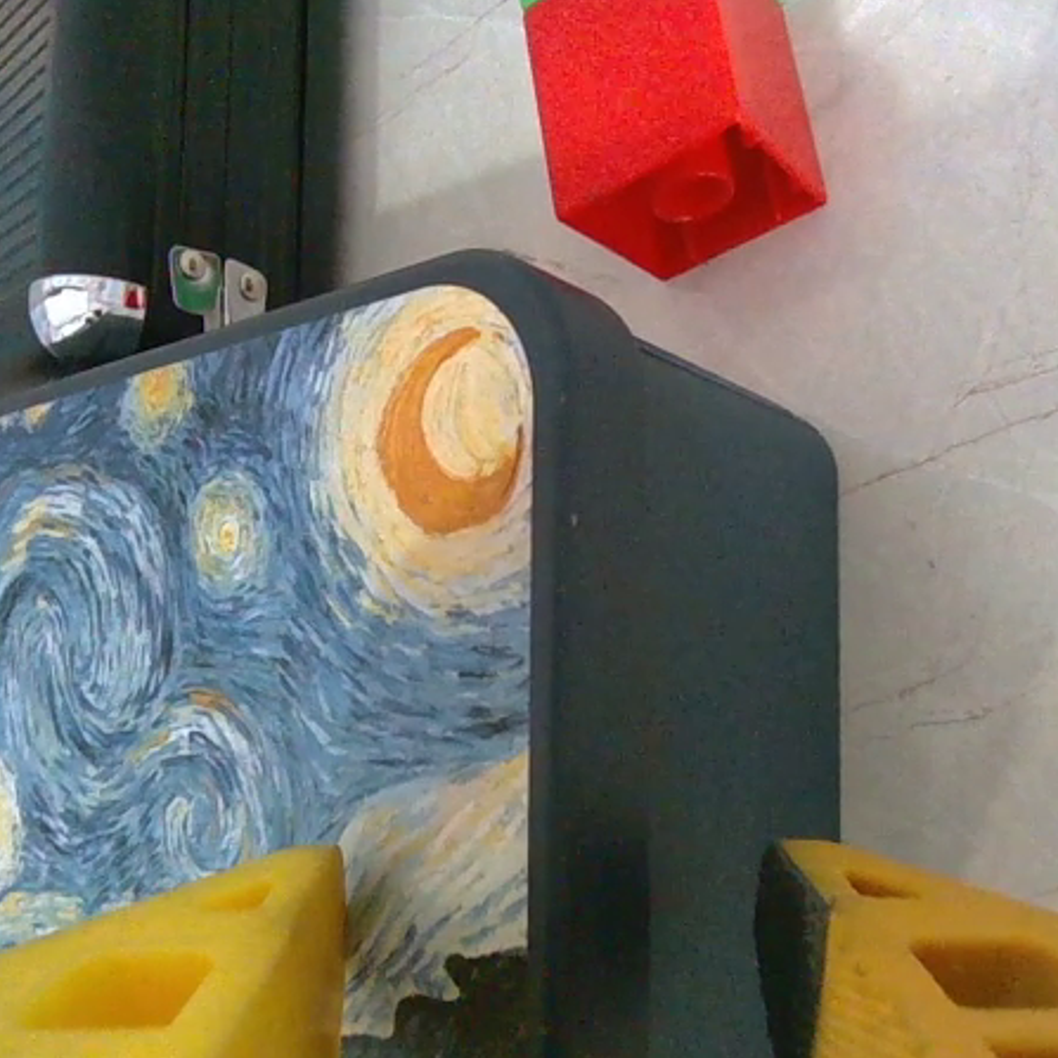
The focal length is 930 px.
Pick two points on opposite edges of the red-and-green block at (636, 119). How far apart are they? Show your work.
Actual size ≈ 4.2 cm
Opposite edges: (543, 135), (803, 92)
Size in pixels = √((803 - 543)² + (135 - 92)²) = 264 px
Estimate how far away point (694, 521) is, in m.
0.107
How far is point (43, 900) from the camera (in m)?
0.133
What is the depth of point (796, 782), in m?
0.122
